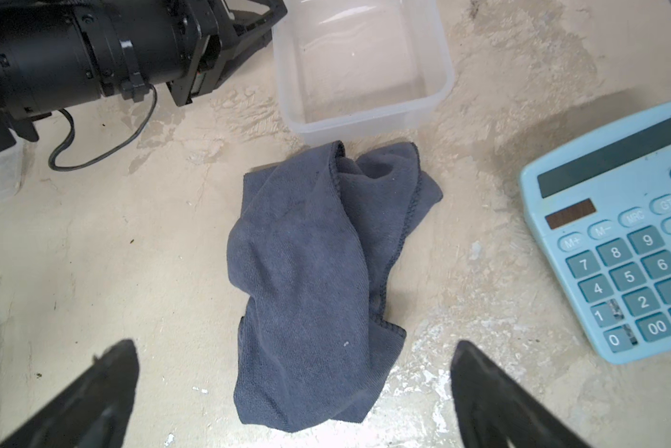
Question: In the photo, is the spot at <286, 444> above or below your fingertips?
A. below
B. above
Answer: A

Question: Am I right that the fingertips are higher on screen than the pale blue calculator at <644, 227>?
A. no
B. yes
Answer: A

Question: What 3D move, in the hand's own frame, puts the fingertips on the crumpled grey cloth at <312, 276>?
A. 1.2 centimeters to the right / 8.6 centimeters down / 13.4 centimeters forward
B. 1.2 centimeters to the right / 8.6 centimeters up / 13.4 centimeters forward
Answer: A

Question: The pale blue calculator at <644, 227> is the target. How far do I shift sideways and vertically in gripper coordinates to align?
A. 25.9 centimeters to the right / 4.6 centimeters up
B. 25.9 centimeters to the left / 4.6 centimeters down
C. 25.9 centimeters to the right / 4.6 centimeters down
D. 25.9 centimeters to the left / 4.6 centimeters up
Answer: C

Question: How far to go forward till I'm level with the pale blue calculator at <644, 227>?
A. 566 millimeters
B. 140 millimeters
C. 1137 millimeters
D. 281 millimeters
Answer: B

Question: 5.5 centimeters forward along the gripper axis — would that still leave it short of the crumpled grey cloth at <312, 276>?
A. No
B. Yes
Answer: B

